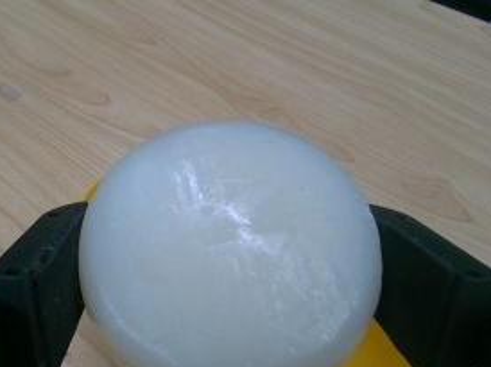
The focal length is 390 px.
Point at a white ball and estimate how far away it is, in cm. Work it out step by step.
Location: (230, 264)
Edge pixels: (113, 346), (352, 182)
Apparent size = sqrt((352 - 113)^2 + (346 - 182)^2) = 290 px
Physical size: about 6.0 cm
Depth = focal length * physical size / apparent size = 390 * 6.0 / 290 = 8.1 cm
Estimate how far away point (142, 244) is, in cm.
7.7
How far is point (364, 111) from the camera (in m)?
0.246
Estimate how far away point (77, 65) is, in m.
0.276
